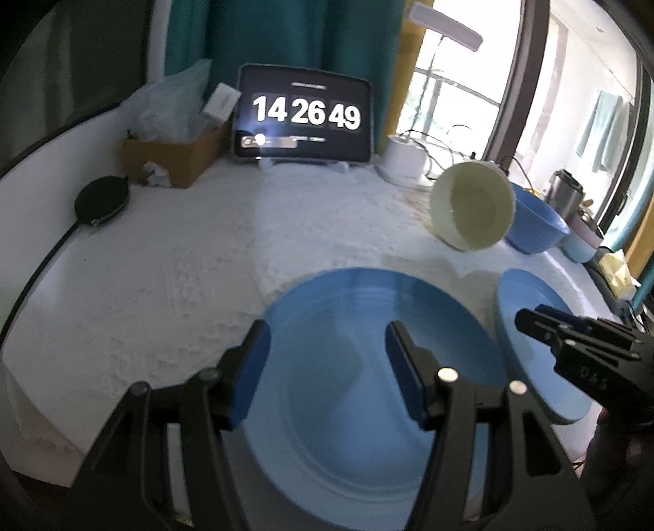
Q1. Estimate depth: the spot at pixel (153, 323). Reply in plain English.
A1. 15.4 cm or so.

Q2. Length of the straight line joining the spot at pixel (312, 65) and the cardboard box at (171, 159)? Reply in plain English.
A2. Around 32.0 cm.

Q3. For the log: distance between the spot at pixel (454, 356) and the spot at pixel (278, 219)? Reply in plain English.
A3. Approximately 22.4 cm.

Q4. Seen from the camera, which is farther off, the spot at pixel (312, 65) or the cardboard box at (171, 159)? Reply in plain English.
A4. The spot at pixel (312, 65).

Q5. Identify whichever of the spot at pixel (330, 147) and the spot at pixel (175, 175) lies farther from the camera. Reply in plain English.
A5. My answer is the spot at pixel (330, 147).

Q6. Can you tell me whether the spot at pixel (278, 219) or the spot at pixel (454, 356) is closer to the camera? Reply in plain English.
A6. It looks like the spot at pixel (454, 356) is nearer.

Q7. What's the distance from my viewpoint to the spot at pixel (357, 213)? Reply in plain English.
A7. Maybe 31.4 cm.

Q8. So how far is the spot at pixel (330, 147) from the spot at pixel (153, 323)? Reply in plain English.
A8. I'd say 36.9 cm.

